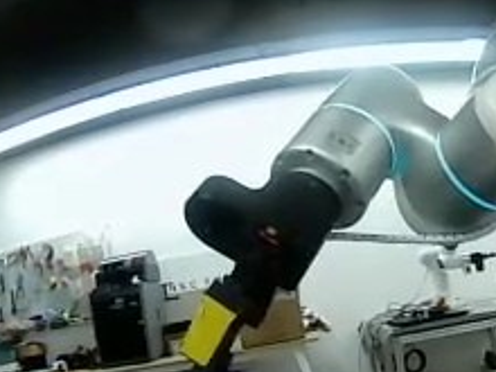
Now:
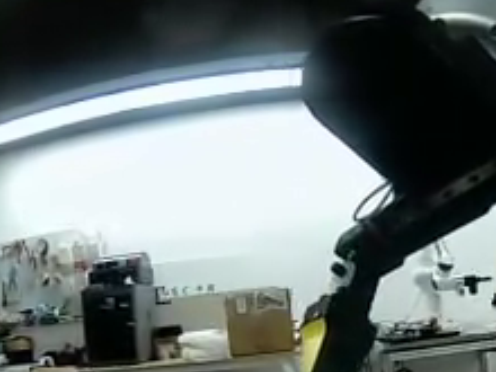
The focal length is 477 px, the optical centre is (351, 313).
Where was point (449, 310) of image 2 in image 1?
[457, 288]
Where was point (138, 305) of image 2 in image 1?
[147, 303]
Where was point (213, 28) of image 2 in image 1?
[202, 20]
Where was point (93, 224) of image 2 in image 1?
[97, 225]
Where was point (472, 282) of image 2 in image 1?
[478, 260]
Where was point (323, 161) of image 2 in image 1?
hidden
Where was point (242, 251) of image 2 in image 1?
hidden
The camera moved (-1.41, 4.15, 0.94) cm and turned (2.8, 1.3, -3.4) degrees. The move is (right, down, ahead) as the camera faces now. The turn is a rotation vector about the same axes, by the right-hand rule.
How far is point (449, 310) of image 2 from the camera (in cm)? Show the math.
Same point in image 1: (457, 288)
Lens distortion: small
With the camera's turn undone = (457, 288) rotated by (-2.8, -1.3, 3.4) degrees = (446, 317)
Shift in y = 317 - 310 = 7 px, too small to triangulate
Depth by eye ≈ 284.2 cm
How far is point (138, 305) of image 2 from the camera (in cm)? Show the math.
Same point in image 1: (147, 303)
Lens distortion: too large to triangulate
Depth by eye ≈ 259.7 cm
